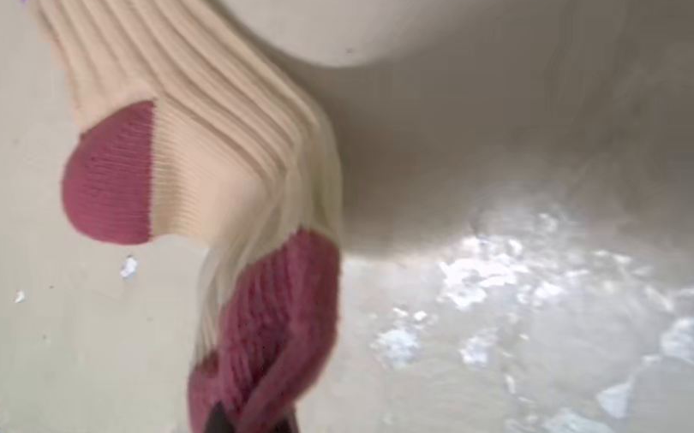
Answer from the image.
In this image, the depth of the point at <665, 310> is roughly 6.0in.
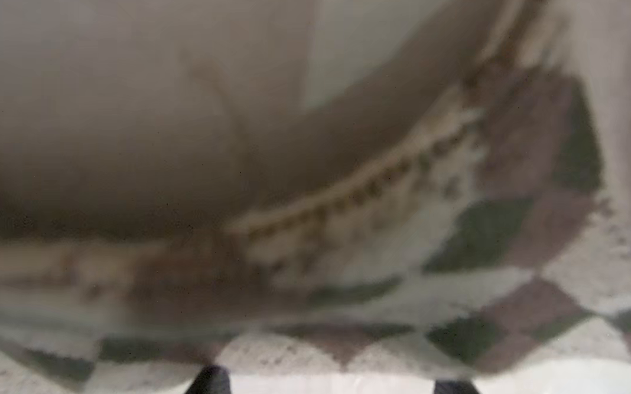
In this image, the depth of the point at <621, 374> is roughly 3.5in.
